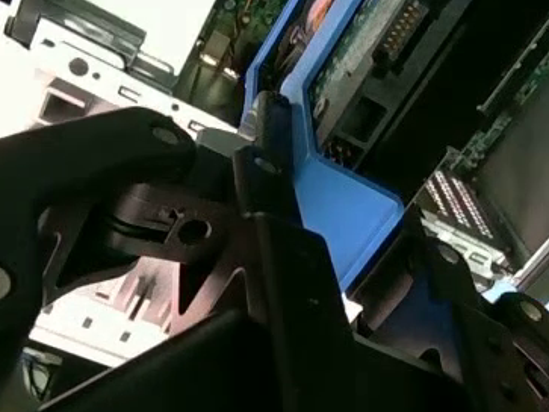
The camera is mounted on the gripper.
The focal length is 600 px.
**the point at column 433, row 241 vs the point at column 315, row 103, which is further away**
the point at column 315, row 103

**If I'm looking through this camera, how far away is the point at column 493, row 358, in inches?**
3.7 in

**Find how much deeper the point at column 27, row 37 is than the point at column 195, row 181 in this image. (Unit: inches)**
6.6 in

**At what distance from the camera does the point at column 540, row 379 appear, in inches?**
4.3 in

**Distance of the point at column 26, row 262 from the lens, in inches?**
2.9 in

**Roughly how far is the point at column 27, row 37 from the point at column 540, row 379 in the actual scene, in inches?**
10.3 in

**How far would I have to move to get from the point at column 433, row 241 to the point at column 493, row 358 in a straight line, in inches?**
1.6 in

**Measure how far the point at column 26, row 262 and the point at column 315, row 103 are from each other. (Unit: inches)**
3.8 in

